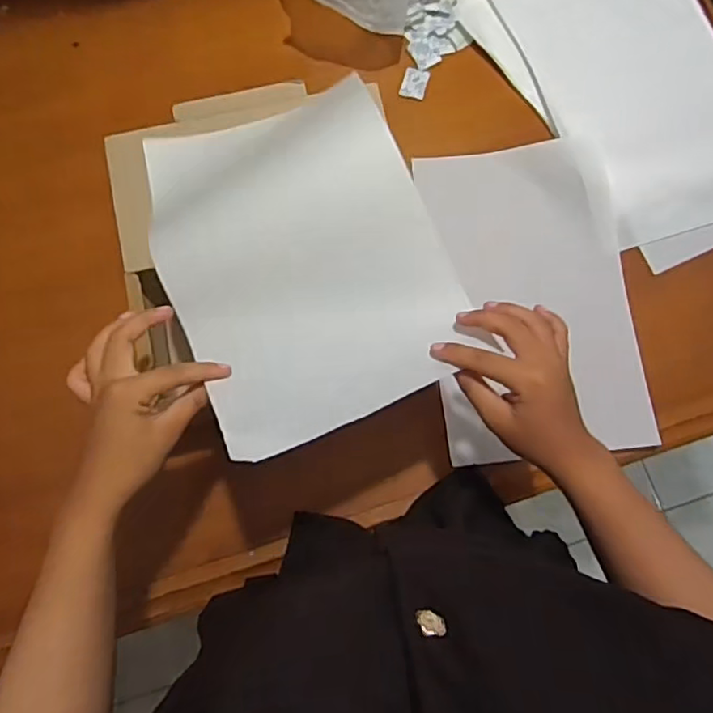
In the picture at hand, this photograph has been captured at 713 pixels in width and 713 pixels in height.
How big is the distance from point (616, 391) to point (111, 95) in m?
0.654

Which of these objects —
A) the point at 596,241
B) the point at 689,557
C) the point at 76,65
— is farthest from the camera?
the point at 76,65

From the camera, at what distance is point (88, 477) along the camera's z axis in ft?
1.313

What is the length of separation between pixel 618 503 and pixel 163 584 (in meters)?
0.413

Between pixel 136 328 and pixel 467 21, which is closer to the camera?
pixel 136 328

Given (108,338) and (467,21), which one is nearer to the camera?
(108,338)

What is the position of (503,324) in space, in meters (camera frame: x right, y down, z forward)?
(0.107, -0.024, 0.421)

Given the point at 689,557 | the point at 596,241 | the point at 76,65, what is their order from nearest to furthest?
the point at 689,557 < the point at 596,241 < the point at 76,65

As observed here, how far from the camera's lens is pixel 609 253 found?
0.624 metres

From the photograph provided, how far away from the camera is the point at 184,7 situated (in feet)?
2.323

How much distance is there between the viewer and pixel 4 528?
615 mm

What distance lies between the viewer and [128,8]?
27.98 inches

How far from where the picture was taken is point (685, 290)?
0.620 meters

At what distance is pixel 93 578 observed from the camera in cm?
40.2

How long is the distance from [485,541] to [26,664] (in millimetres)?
284

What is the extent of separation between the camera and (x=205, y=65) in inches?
26.80

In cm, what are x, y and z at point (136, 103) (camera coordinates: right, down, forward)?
(-25.4, -29.5, 67.6)

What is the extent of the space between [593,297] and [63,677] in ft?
1.844

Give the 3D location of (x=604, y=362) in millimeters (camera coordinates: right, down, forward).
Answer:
(264, 5, 619)

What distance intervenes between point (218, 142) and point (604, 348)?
43.7 centimetres

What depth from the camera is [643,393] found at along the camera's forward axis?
1.948 feet
